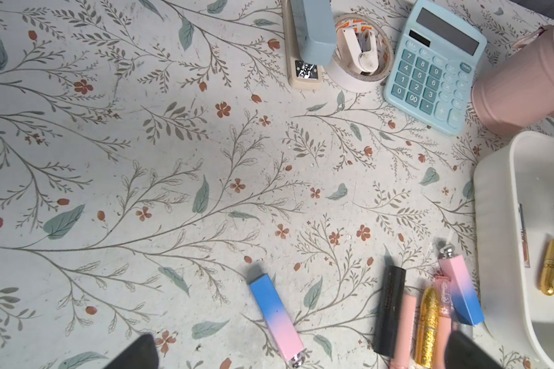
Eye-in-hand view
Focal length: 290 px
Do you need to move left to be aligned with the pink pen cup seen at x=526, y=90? no
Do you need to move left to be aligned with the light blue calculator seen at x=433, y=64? no
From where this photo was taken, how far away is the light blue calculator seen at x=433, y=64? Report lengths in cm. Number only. 38.9
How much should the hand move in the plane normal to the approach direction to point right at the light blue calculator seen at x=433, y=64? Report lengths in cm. right 18.2 and up 4.5
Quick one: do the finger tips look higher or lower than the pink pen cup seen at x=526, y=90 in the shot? lower
